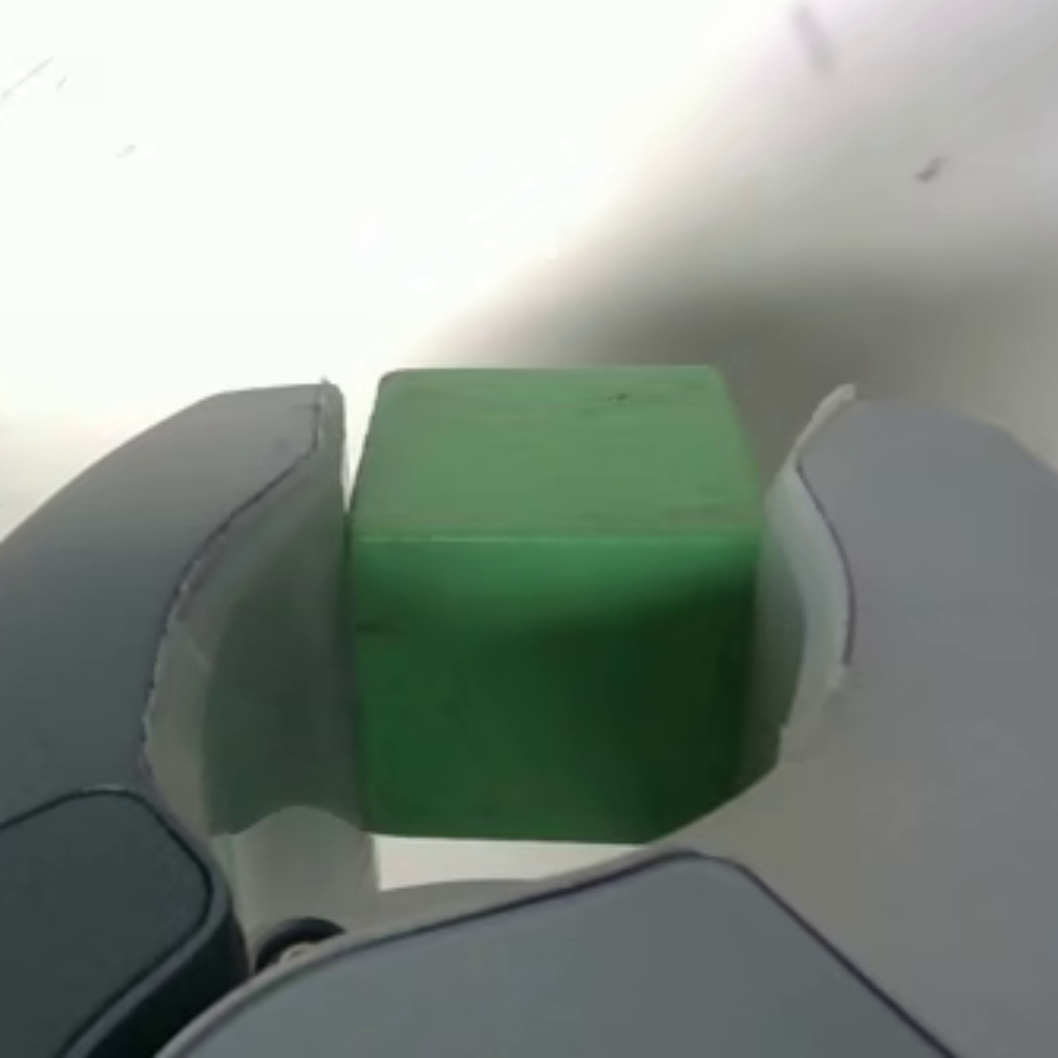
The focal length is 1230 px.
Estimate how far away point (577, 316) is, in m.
0.235
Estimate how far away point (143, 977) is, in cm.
6.5
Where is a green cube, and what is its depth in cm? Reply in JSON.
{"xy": [505, 543], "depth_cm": 11.1}
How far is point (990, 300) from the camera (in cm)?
22.1
